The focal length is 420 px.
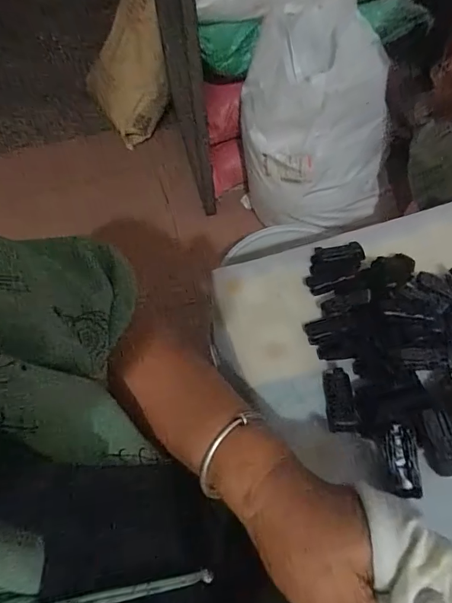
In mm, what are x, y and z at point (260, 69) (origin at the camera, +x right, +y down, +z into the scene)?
(85, -571, 1003)

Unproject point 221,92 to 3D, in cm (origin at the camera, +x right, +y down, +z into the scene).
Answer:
(-1.2, -56.4, 111.0)

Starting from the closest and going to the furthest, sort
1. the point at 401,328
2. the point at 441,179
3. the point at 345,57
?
the point at 401,328, the point at 441,179, the point at 345,57

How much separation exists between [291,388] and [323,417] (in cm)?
3.4

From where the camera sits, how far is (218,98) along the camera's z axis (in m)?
1.13

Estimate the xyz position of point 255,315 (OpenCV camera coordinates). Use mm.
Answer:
(27, 12, 392)

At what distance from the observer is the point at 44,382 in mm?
218

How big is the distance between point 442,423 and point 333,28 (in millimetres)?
932

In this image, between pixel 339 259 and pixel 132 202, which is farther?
pixel 132 202

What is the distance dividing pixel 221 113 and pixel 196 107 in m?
0.10

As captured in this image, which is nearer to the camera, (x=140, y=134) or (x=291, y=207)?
(x=291, y=207)

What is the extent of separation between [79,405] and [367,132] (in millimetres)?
907

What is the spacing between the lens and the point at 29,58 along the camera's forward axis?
116.3 cm

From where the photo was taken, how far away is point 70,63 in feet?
4.25

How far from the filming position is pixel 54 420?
0.22 metres

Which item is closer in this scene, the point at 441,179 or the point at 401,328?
the point at 401,328

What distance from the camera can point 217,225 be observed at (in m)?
1.28

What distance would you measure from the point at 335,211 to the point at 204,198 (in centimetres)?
44.9

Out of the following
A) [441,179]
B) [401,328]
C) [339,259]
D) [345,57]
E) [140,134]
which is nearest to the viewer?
[401,328]

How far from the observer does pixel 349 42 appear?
932 millimetres

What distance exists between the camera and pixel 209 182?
1.27 metres

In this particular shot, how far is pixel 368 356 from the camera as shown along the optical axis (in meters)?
0.35

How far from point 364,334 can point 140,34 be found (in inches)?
47.73
